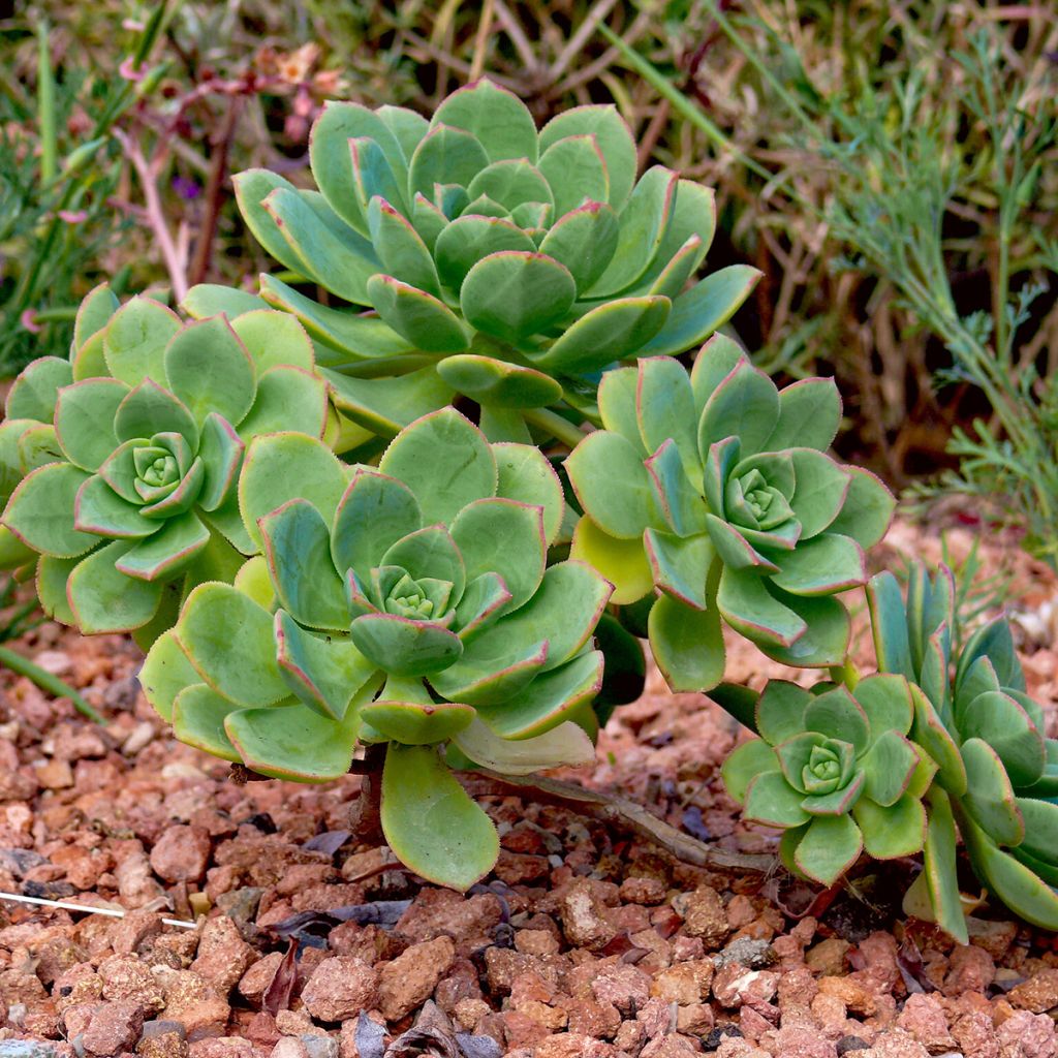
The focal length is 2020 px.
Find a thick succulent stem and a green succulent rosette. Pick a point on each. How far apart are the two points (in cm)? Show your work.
Thick succulent stem: pixel (619, 816), depth ≈ 63.0 cm
Green succulent rosette: pixel (488, 258), depth ≈ 54.8 cm
Difference in the image plane ≈ 16.8 cm
Depth difference = 63.0 − 54.8 = 8.2 cm
Total distance = √(difference in the image plane² + depth difference²) = √(16.8² + 8.2²) = 18.7 cm
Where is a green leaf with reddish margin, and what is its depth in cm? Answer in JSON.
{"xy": [435, 820], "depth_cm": 54.5}
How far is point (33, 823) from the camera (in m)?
0.69
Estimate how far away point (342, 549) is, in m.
0.54
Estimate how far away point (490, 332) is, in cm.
57.0
